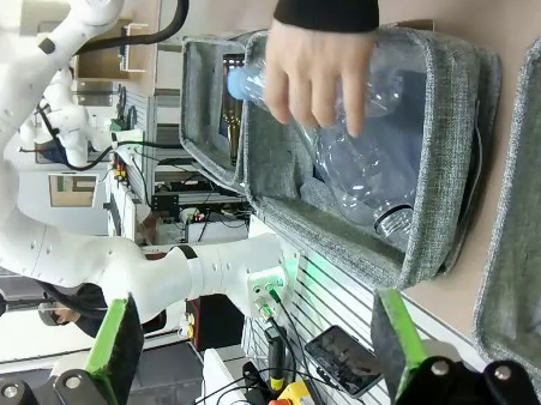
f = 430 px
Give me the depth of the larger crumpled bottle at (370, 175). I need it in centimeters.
That's 48.8 cm.
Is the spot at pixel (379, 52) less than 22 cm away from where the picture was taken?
No.
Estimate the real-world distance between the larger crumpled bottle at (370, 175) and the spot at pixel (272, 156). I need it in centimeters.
Approximately 14.7 cm.
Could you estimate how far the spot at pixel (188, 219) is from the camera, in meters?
Maybe 2.427 m.
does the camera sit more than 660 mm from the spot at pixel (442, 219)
No.
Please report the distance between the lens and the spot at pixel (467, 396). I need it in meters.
Maybe 0.093 m.
